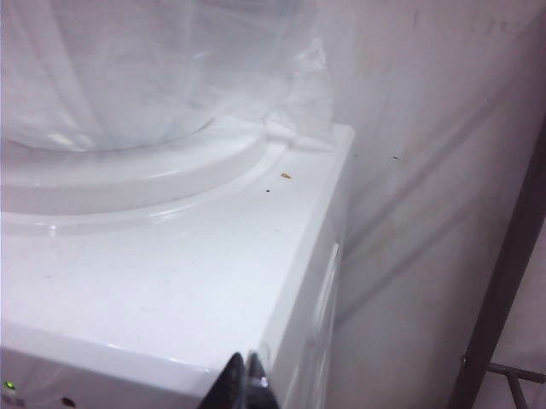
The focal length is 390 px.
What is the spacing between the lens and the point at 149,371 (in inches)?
4.64

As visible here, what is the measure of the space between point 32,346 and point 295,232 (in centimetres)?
10.8

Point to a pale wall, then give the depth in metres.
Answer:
[443, 170], 0.364 metres

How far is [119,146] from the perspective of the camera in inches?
7.92

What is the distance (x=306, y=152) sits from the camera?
26.6 cm

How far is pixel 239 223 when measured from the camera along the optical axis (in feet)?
0.61

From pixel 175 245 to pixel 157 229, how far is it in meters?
0.02

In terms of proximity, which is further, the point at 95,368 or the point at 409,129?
the point at 409,129

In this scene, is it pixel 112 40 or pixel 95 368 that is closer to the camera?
pixel 95 368

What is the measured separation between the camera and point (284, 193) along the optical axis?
212 millimetres

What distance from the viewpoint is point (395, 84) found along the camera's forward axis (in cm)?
34.1

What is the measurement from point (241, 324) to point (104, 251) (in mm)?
73

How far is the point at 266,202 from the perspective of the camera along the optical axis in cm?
20.3

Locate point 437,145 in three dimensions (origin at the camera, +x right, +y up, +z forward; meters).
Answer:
(0.145, 0.053, 0.355)

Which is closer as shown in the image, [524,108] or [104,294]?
[104,294]

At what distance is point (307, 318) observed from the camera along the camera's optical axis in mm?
197

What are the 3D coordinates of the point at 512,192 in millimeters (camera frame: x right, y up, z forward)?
(213, 10, 354)

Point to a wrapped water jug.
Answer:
(127, 67)

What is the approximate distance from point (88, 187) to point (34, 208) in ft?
0.09
